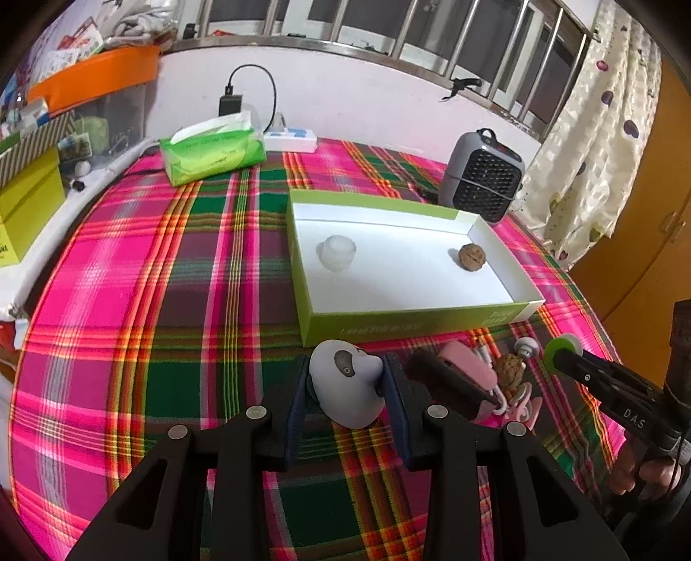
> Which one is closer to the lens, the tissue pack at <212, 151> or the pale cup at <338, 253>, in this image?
the pale cup
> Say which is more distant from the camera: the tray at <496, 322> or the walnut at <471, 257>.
the walnut
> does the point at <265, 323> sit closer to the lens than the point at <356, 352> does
nope
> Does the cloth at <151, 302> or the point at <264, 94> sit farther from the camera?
the point at <264, 94>
